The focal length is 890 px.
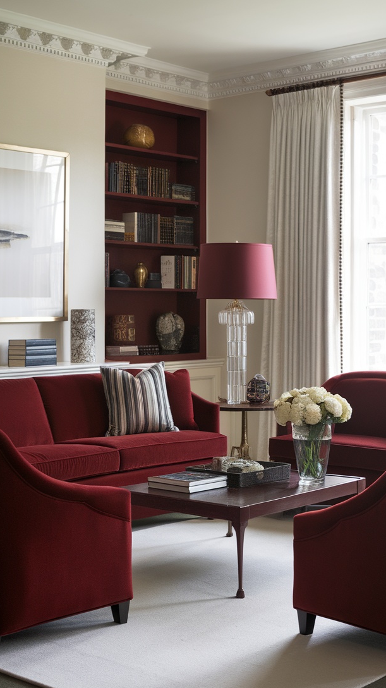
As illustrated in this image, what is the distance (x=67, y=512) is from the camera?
3.23m

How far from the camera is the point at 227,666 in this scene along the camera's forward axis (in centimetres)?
309

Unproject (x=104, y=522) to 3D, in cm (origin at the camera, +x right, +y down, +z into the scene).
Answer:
(-33, 67, 336)

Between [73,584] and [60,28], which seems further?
[60,28]

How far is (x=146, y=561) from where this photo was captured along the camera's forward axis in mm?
4464

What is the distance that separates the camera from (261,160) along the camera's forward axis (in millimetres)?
6808

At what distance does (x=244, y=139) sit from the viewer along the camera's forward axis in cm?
694

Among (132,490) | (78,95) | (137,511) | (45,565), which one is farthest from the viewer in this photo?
(78,95)

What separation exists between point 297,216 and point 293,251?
0.85ft

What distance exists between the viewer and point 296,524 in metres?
3.36

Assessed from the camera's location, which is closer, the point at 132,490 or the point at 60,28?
the point at 132,490

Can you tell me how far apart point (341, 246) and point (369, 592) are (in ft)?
11.6

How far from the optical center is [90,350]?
5911 mm

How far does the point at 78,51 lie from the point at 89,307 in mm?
1741

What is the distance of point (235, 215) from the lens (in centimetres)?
703

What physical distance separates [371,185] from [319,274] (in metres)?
0.75

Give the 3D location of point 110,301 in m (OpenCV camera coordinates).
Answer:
(-0.63, -0.33, 6.78)

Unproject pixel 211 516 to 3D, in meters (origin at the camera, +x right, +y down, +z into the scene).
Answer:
(0.08, 0.73, 3.78)

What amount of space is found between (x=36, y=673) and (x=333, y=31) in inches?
176

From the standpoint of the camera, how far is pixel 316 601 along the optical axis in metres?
3.29

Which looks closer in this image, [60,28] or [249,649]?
[249,649]

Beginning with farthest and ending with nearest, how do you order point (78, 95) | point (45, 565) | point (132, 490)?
1. point (78, 95)
2. point (132, 490)
3. point (45, 565)

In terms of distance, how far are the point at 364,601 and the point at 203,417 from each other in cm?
264
